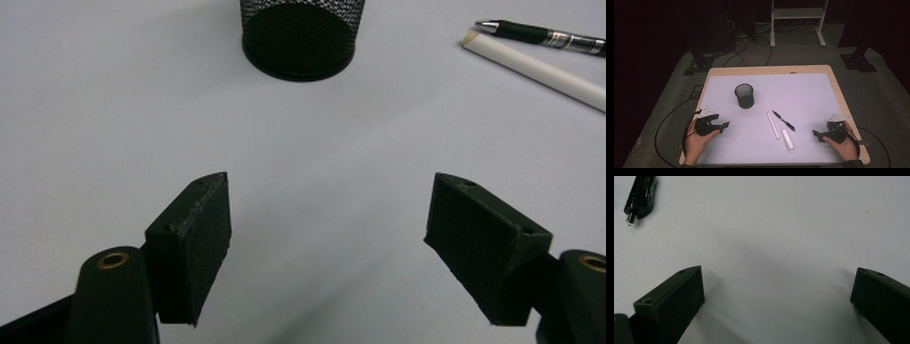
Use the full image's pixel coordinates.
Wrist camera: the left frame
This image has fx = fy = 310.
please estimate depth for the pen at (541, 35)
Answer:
9.7 in
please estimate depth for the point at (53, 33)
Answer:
9.1 in
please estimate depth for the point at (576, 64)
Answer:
9.6 in
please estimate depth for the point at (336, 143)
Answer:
7.6 in
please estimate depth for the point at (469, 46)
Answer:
9.4 in
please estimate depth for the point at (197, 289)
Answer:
2.9 in
